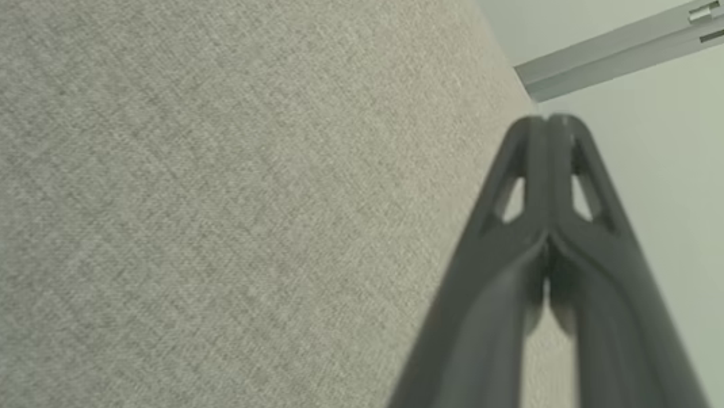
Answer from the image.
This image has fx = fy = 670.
Q: Measured from the camera, is the point at 245,247 farther than the point at 81,233?
A: yes
Q: Say the depth of the point at 343,397. (in meters)
A: around 0.240m
Q: Does the camera see the point at 475,319 from a shorter distance than the point at 416,34?
A: yes
